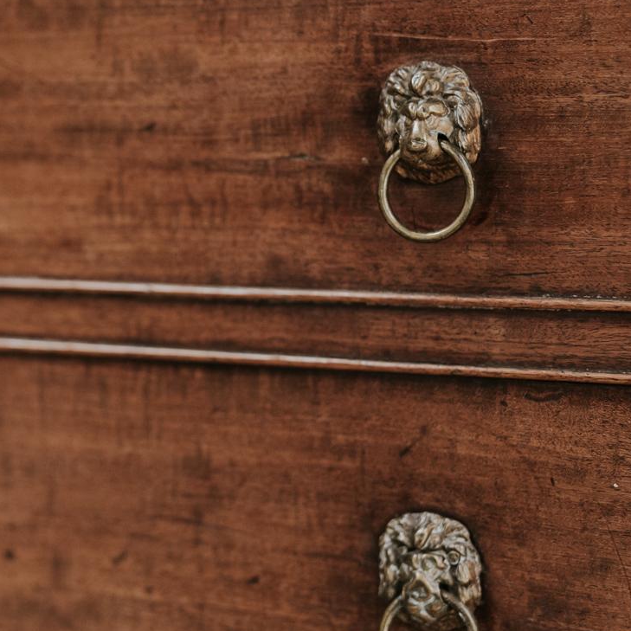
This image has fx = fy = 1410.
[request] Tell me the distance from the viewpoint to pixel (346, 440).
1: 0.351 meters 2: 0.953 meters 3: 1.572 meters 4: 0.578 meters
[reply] 4
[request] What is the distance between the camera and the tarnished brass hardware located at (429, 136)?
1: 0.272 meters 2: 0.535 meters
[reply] 2
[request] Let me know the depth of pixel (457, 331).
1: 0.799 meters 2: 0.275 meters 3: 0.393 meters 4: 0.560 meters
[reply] 4
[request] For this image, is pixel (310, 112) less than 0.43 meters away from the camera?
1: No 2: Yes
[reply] 1
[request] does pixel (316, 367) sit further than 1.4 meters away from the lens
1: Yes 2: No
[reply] 2
